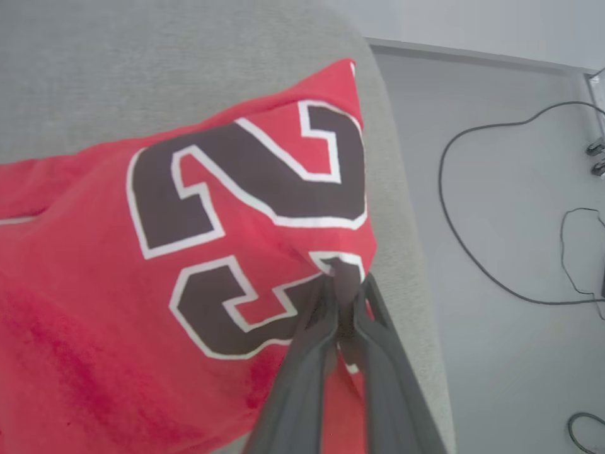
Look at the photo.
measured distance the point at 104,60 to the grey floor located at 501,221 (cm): 79.1
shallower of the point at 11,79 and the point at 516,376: point at 11,79
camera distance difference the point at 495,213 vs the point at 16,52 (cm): 47.2
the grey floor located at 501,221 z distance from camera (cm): 70.4
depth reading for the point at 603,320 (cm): 72.1
